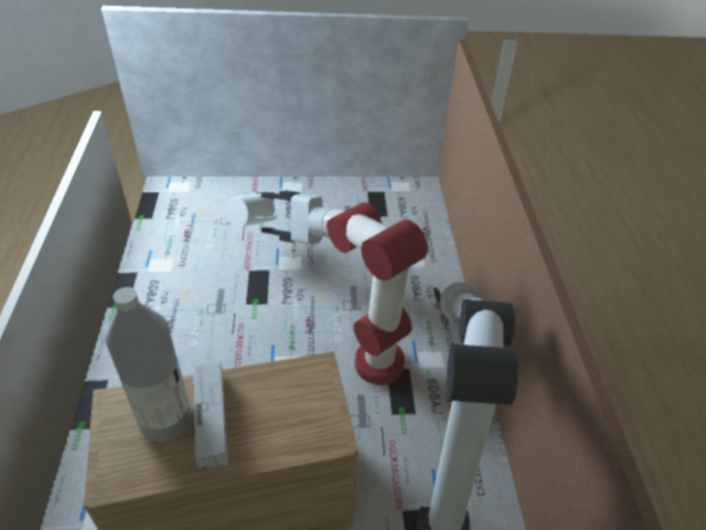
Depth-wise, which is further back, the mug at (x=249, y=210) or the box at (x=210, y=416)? mug
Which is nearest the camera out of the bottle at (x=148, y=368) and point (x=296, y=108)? bottle at (x=148, y=368)
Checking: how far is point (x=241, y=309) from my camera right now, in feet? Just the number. 5.5
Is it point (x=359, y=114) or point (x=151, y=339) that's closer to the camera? point (x=151, y=339)
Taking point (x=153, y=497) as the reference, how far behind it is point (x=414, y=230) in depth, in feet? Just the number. 0.8
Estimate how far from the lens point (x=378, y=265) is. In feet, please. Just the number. 4.1
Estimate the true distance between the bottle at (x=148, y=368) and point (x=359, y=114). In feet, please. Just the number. 4.0
